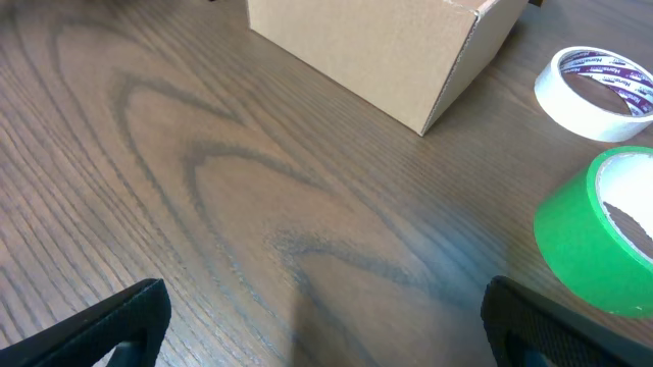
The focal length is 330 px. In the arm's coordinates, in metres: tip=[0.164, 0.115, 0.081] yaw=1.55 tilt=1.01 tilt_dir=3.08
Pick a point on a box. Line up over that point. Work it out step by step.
Box: at (404, 50)
Going straight down, the gripper lands at: (313, 347)
Error right in the image ≈ 0.054 m
Error up in the image ≈ 0.167 m
Image right, in the arm's axes = (cos(yaw), sin(yaw)) = (cos(1.55), sin(1.55)) = (0.021, 1.000)
Image up, in the arm's axes = (-sin(yaw), cos(yaw)) = (-1.000, 0.021)
Move = error right × image right + error up × image up = 0.054 × (0.021, 1.000) + 0.167 × (-1.000, 0.021) = (-0.166, 0.058) m
Goal = tip + move = (0.164, 0.115) + (-0.166, 0.058) = (-0.002, 0.173) m
Length of the move = √((-0.166)² + 0.058²) = 0.176 m
Lined up already (within 0.02 m)? 0.176 ≥ 0.02, so no
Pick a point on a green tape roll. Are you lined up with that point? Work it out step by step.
Green tape roll: at (602, 263)
Going straight down, the gripper lands at: (313, 347)
Error right in the image ≈ 0.150 m
Error up in the image ≈ 0.036 m
Image right, in the arm's axes = (cos(yaw), sin(yaw)) = (cos(1.55), sin(1.55)) = (0.021, 1.000)
Image up, in the arm's axes = (-sin(yaw), cos(yaw)) = (-1.000, 0.021)
Move = error right × image right + error up × image up = 0.150 × (0.021, 1.000) + 0.036 × (-1.000, 0.021) = (-0.033, 0.151) m
Goal = tip + move = (0.164, 0.115) + (-0.033, 0.151) = (0.131, 0.266) m
Length of the move = √((-0.033)² + 0.151²) = 0.155 m
Lined up (within 0.02 m)? 0.155 ≥ 0.02, so no
